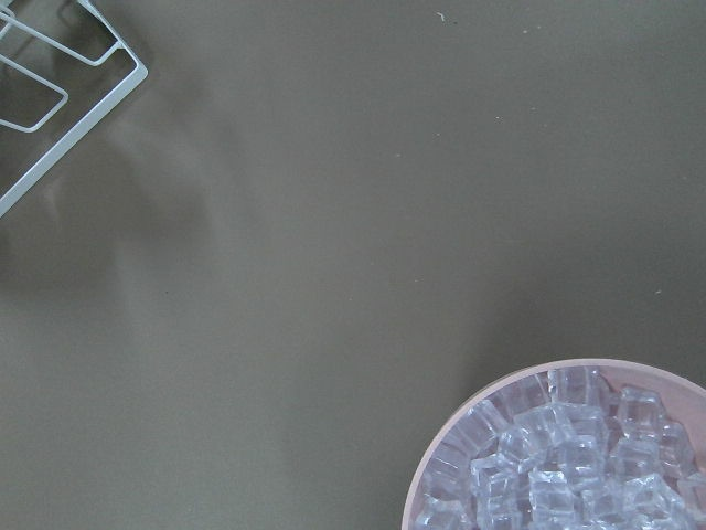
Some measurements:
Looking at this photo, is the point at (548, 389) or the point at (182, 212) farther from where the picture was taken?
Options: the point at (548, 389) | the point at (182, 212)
the point at (182, 212)
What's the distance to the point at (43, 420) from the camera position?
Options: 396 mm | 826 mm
396 mm
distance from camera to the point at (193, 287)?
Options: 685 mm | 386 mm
386 mm
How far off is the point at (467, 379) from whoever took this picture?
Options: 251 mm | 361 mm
361 mm
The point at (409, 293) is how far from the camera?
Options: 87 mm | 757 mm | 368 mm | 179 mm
368 mm
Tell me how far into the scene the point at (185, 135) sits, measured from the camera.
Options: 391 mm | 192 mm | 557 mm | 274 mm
391 mm
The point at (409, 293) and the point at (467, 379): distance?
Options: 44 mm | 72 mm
72 mm
